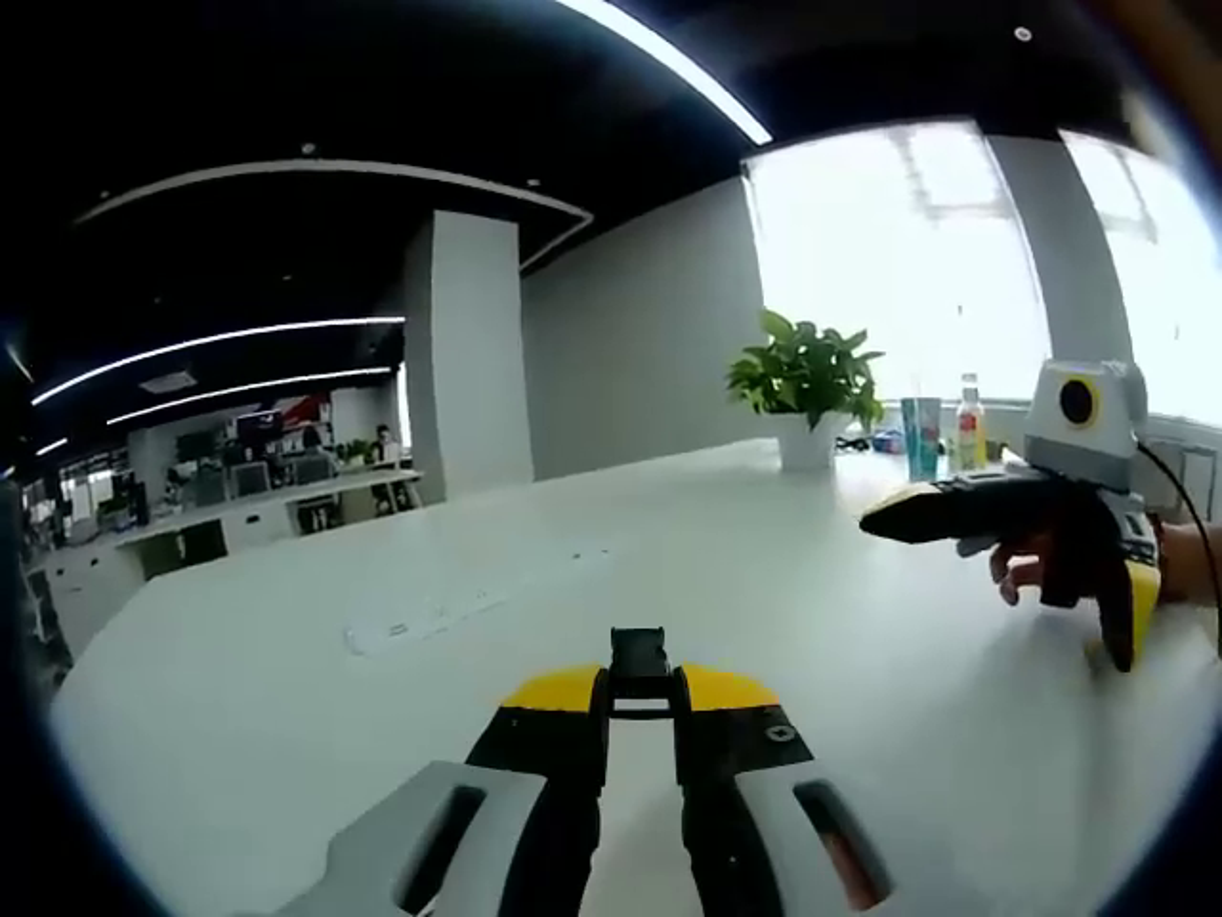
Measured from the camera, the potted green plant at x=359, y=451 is 399.2 centimetres away.
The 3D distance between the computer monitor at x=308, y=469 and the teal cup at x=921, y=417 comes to 415.6 centimetres.
